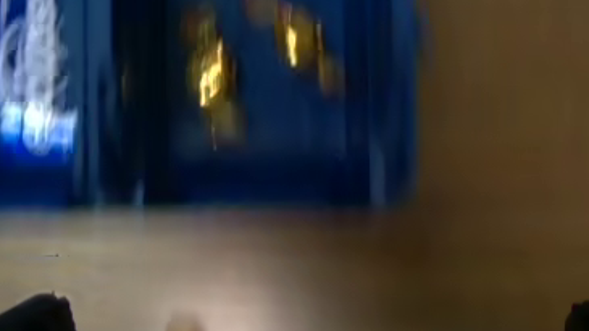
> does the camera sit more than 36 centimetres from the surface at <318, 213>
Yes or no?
no
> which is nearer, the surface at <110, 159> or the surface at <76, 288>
the surface at <110, 159>
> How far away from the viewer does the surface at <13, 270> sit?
approx. 23.6 centimetres
